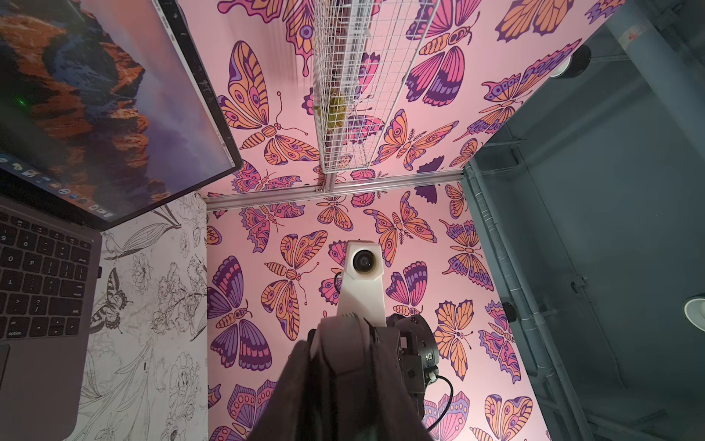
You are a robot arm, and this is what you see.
Distance of the wireless mouse at pixel (344, 336) from the lens?
Answer:
0.089m
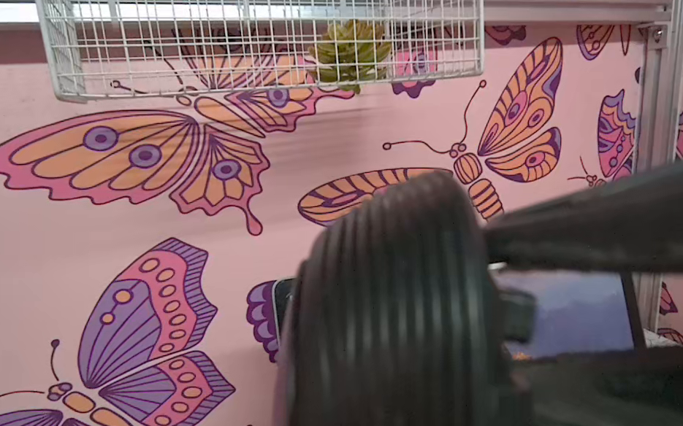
Distance of the surface at (114, 349) from the lens?
Answer:
0.458m
